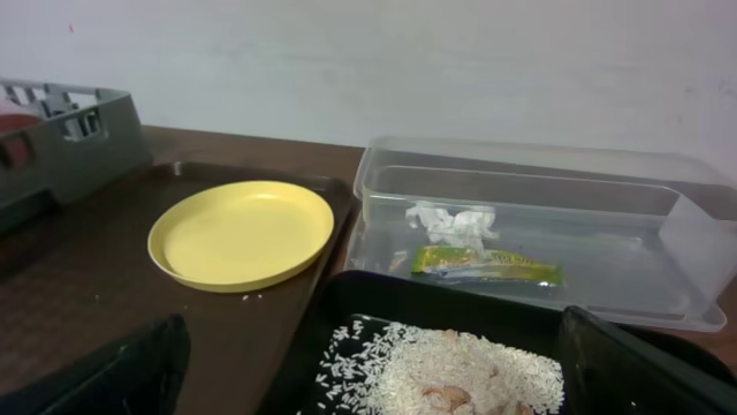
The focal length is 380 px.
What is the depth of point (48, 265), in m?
0.36
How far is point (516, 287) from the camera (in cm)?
33.9
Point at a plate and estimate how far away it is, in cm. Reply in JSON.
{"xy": [242, 235], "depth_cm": 40.0}
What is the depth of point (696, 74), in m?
0.47
